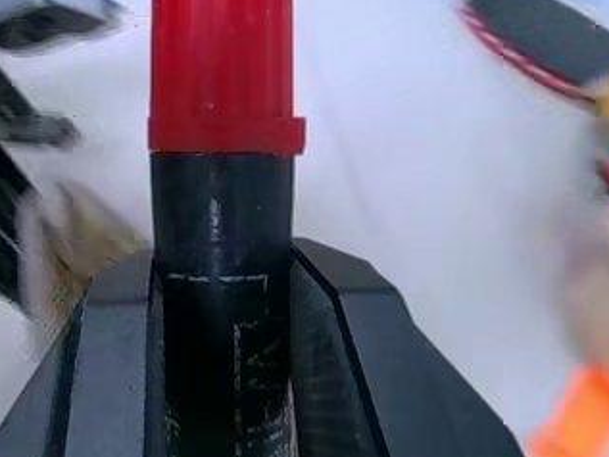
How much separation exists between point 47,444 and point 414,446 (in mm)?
31

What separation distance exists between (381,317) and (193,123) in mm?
31

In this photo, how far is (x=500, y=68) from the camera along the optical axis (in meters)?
0.660

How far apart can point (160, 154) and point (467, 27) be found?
0.648 m

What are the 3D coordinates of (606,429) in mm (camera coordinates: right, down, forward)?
(143, 96, 391)

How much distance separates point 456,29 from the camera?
2.260 ft

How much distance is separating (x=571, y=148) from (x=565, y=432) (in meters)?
0.273

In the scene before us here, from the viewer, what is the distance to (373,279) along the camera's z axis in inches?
3.40

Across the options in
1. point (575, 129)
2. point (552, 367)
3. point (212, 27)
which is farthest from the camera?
point (575, 129)

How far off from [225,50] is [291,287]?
3.0 centimetres

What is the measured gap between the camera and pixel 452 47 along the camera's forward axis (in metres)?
0.658

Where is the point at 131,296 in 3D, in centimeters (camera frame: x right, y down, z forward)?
(-1.9, 0.7, 8.1)

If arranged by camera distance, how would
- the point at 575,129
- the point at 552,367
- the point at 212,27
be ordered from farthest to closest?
the point at 575,129, the point at 552,367, the point at 212,27

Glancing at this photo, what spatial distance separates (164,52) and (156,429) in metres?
0.046

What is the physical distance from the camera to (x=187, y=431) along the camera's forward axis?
94mm

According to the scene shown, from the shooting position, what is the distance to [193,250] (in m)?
0.091

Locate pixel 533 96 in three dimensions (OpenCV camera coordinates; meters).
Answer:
(0.180, -0.106, 0.637)

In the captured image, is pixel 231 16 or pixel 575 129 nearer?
pixel 231 16

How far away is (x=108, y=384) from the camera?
67 mm

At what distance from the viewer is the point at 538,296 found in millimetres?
448

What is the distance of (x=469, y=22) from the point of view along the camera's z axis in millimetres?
705

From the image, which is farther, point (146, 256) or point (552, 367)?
point (552, 367)

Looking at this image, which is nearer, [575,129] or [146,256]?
[146,256]
